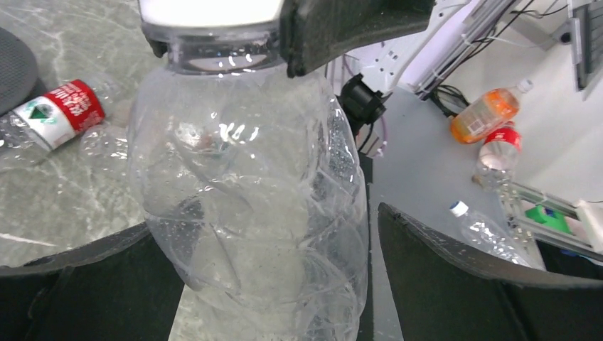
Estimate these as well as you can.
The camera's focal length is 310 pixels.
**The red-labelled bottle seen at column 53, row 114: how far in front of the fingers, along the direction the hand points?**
0.231 m

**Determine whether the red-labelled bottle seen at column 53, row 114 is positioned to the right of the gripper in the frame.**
nope

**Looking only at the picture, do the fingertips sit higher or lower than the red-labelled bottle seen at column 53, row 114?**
lower

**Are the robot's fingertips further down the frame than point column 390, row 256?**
nope

